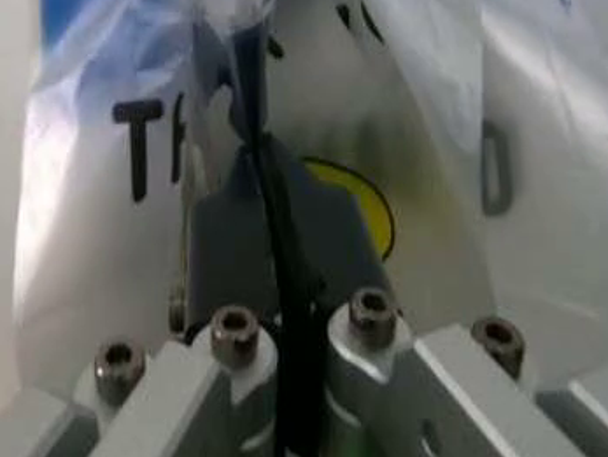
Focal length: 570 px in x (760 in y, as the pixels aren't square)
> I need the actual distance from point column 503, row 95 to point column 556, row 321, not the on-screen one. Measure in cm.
Around 7.2 cm
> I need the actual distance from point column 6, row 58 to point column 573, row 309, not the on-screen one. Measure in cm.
Around 37.7 cm
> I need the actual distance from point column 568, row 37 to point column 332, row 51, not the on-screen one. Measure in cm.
Around 10.4 cm
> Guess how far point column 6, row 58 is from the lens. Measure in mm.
Around 391 mm
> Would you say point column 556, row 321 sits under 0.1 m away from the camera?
Nope
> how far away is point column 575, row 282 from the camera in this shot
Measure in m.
Around 0.248 m
